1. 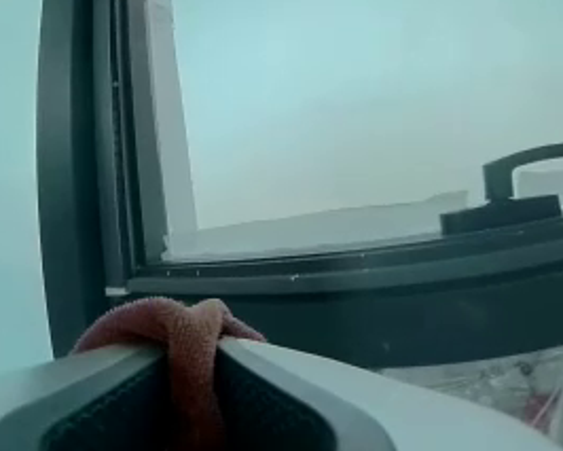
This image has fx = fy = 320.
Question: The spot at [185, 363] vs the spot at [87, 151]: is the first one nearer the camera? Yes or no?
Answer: Yes.

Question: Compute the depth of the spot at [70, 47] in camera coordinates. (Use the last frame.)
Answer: About 31.2cm.

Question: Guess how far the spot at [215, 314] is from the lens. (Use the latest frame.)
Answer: About 10.5cm.

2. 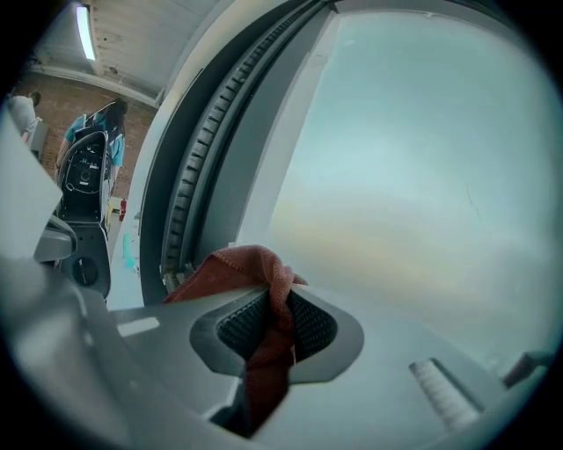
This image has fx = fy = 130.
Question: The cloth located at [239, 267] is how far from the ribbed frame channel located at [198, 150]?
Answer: About 12.2cm.

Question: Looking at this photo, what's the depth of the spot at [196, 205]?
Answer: About 13.2cm.

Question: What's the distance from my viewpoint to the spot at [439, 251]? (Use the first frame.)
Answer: About 28.1cm.

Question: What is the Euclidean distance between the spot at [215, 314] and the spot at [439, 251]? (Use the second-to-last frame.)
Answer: About 23.7cm.

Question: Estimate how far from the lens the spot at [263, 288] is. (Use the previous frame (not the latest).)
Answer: About 29.7cm.

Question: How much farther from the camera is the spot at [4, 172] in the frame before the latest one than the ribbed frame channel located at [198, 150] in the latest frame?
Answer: 39.4cm.

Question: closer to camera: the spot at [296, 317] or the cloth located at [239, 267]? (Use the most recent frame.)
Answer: The spot at [296, 317].

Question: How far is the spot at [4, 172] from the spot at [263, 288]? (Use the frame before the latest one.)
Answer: About 61.8cm.

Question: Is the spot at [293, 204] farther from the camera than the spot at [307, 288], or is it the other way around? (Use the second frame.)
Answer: The spot at [293, 204].

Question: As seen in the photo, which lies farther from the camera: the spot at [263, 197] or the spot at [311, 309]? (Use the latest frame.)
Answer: The spot at [263, 197].

